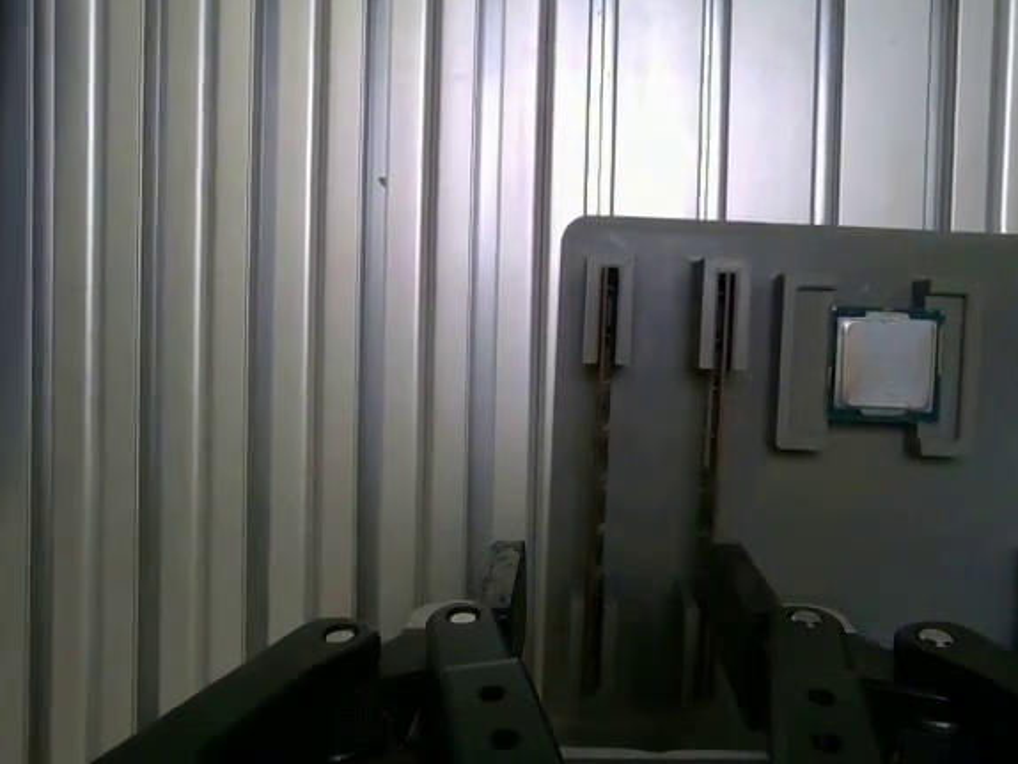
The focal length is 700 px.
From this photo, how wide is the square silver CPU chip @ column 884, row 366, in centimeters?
3.4
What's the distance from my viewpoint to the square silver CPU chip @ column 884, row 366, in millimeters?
224
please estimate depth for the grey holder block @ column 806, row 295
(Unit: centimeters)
22.7
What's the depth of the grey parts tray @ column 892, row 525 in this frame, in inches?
9.3
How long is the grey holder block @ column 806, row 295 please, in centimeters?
5.6
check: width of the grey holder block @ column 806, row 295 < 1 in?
yep
